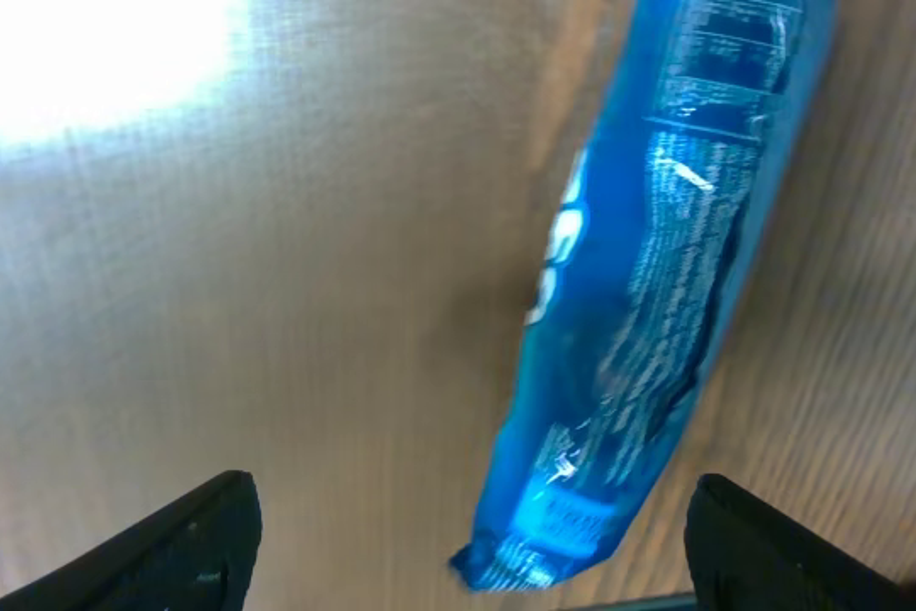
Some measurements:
Along the approach axis only, how far from the fingertips to the blue packet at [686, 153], in centimetres? Just the number. -> 4.5
Give me the in-plane correction for aiming the gripper at the blue packet. (in centimetres) Just the number. Use signs: + is right and down. -> 4.6, -5.1
